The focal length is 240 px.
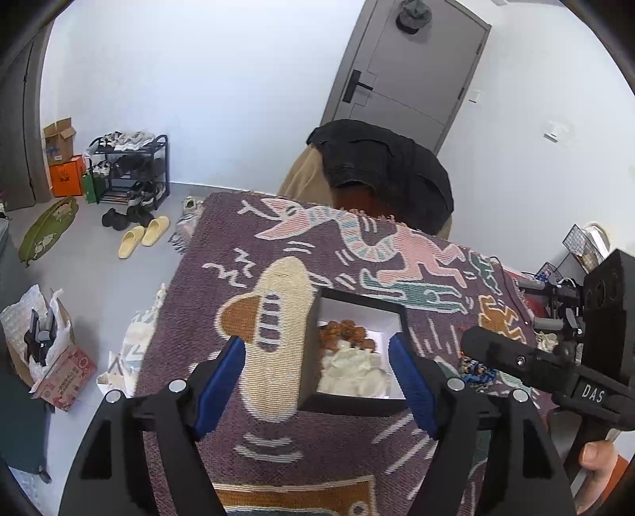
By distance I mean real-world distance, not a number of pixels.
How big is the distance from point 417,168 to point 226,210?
1.783 ft

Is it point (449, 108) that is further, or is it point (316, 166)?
point (449, 108)

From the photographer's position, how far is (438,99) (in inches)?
47.95

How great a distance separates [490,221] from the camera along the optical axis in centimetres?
105.3

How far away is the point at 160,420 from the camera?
2.07 inches

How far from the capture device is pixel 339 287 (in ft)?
1.125

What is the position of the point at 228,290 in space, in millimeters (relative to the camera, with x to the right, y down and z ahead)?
(-110, 23, 284)

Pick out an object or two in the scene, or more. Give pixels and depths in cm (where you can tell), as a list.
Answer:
- cream pouch [349,373]: 22.0 cm
- shoe rack [127,170]: 118.8 cm
- black jacket [380,167]: 58.1 cm
- open carton [51,357]
- brown bead bracelet [346,331]
- black jewelry box [349,402]: 18.3 cm

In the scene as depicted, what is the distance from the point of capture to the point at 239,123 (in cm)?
131.2

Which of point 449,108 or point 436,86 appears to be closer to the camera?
point 436,86

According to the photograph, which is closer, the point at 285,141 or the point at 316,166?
the point at 316,166

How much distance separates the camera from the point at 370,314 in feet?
0.885

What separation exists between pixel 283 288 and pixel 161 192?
1.688 meters

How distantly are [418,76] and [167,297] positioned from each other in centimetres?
177.3

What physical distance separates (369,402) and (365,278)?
217 mm

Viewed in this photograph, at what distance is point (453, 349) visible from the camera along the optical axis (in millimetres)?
318

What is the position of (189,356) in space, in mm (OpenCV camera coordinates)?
(-128, 84, 210)

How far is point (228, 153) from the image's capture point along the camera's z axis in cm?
145.7
